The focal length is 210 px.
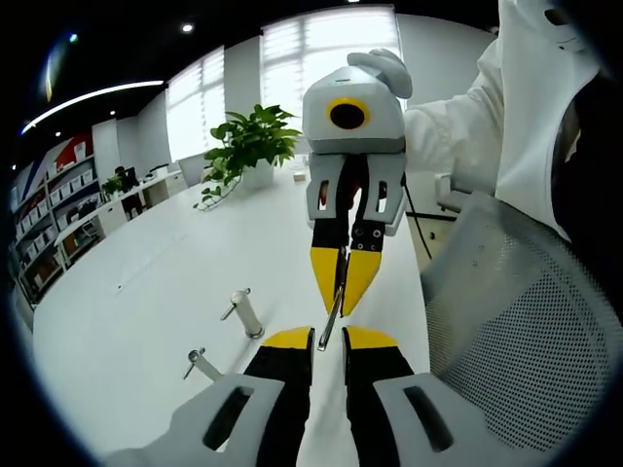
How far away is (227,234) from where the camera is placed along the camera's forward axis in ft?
1.526

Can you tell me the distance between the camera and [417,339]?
0.679ft

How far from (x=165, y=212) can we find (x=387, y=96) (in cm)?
92.2

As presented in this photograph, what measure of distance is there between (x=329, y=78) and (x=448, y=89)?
2443 mm

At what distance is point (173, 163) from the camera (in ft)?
9.579

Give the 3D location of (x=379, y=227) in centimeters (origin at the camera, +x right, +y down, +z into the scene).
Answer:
(3.7, -0.7, 13.9)

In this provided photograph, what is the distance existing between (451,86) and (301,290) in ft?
8.250

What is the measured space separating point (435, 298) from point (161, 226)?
80.6cm

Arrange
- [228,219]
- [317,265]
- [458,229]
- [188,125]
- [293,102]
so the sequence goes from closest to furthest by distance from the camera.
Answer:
1. [317,265]
2. [458,229]
3. [228,219]
4. [293,102]
5. [188,125]

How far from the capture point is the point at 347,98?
106mm

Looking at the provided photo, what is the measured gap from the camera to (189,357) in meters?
0.128

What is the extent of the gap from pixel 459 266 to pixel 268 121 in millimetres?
798

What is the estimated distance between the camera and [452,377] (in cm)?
16.1

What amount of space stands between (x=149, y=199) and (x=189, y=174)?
2233 millimetres

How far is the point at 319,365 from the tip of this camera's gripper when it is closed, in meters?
0.108

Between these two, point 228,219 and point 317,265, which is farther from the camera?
point 228,219

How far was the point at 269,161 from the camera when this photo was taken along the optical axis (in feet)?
2.260

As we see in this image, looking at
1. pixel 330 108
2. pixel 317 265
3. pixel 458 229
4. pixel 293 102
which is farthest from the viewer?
pixel 293 102

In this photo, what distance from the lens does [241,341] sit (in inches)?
8.51

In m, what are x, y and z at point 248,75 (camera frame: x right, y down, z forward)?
(-0.991, -2.116, 1.932)

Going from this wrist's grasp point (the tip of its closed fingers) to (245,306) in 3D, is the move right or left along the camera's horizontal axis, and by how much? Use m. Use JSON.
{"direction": "left", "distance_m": 0.087}

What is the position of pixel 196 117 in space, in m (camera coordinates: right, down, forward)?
(-2.119, -1.986, 2.478)

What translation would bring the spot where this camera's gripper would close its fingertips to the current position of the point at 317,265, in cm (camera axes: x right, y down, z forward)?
(-0.8, -4.0, 2.7)

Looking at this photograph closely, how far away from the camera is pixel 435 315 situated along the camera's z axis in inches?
9.39

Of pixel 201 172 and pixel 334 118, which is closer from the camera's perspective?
pixel 334 118

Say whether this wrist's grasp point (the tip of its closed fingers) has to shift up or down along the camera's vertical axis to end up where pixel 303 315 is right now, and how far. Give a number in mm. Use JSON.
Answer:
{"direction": "down", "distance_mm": 43}

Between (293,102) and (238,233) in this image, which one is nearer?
(238,233)
